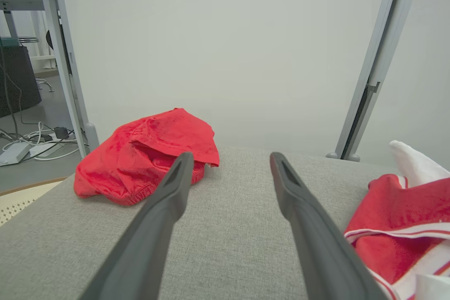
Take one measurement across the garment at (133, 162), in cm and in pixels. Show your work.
True size ≈ 21.0 cm
Edges: (74, 183), (213, 135)
Size in pixels = √((213 - 74)² + (183 - 135)²) = 147 px
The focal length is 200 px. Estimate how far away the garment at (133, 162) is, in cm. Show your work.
Distance from the camera = focal length × true size / size in pixels = 200 × 21.0 / 147 = 28.6 cm
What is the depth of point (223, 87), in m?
0.69
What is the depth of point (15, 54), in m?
1.28
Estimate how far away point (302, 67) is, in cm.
63.0
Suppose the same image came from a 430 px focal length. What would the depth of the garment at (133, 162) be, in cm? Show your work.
Distance from the camera = focal length × true size / size in pixels = 430 × 21.0 / 147 = 61.4 cm
